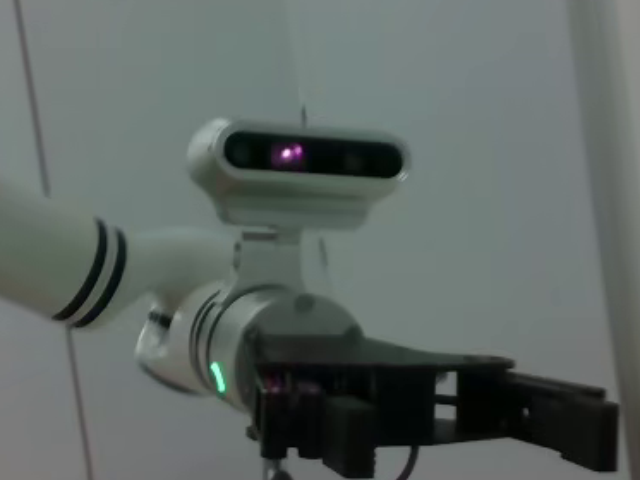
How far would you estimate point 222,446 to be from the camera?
158.3 cm

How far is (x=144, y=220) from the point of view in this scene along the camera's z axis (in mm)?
1538

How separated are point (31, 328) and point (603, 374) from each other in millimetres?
838

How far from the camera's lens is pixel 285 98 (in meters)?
1.475

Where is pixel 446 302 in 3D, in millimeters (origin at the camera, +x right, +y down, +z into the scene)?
(173, 85, 1422)

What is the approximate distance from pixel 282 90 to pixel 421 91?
0.207 meters

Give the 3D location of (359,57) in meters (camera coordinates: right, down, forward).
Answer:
(0.054, -0.249, 1.415)

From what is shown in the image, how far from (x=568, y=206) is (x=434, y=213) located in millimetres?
175

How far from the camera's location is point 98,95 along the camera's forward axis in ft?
4.983

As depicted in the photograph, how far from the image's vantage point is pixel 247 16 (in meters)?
1.469

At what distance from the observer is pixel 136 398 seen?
5.213ft

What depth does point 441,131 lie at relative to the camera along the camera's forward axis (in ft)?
4.551

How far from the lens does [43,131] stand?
152.7 cm

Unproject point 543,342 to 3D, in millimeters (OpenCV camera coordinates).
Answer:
(291, 134, 1377)

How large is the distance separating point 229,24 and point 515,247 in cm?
51.1

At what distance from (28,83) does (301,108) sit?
1.350 feet

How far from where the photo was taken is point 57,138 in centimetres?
153.0

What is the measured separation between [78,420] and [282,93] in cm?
59.4
